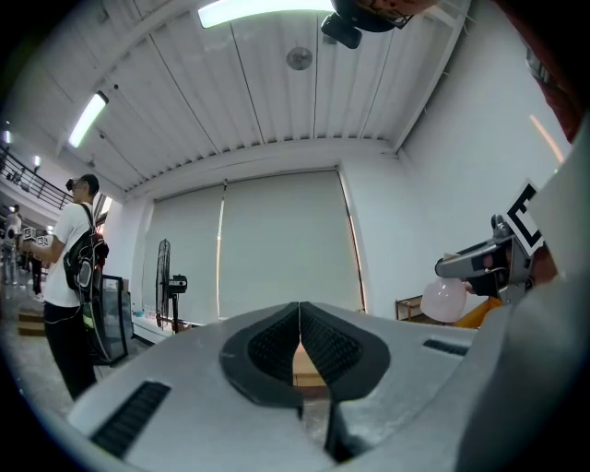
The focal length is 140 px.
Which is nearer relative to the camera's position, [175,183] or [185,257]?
[185,257]

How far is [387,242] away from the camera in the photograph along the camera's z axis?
4.733 feet

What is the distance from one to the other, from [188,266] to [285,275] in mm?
1421

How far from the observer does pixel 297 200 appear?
1.878 meters

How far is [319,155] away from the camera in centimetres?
185.7

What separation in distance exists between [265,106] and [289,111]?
316 millimetres

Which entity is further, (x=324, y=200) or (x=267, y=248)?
(x=324, y=200)

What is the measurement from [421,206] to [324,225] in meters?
1.459

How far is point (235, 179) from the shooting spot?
6.705ft

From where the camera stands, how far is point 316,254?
1.651 m

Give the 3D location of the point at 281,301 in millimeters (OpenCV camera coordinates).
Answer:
(-163, 783, 1510)

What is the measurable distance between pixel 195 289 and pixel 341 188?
2497 mm

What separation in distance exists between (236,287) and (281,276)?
585mm

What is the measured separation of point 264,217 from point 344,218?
1068 mm

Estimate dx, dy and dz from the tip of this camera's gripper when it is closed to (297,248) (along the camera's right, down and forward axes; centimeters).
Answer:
(1.1, 11.9, 157.6)

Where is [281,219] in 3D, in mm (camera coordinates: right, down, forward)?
(-185, -191, 1804)

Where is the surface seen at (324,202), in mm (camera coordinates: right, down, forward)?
(400, -440, 1852)

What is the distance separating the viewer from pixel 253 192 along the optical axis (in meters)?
1.960

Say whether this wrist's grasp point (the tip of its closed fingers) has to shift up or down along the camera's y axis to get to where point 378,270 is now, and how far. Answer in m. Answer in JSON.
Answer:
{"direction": "down", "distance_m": 0.342}

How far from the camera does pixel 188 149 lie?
5.400 feet

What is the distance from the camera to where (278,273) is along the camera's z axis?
5.275 feet

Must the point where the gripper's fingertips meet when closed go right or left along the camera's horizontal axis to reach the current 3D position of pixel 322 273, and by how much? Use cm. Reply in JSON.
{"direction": "right", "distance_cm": 30.3}

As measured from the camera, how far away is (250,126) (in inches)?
60.94

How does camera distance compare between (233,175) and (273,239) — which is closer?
(273,239)

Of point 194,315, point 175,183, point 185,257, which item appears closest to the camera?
point 194,315

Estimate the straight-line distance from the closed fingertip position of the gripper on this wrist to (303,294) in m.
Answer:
1.553

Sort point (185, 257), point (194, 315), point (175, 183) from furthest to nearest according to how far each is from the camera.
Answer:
point (175, 183) > point (185, 257) > point (194, 315)
